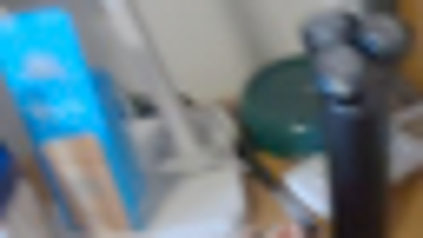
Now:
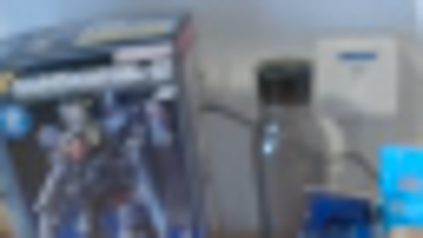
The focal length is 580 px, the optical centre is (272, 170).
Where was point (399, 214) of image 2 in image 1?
[50, 121]
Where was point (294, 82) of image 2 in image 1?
out of view
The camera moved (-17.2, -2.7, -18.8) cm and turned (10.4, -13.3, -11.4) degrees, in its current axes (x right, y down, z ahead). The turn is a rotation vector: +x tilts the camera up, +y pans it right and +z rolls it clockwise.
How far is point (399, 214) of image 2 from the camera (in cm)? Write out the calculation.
Match in image 1: (50, 121)
Lens distortion: too large to triangulate
Depth ~ 54.2 cm
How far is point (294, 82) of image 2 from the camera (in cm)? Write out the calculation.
Match in image 1: out of view, so can't triangulate
Depth ~ 51.9 cm
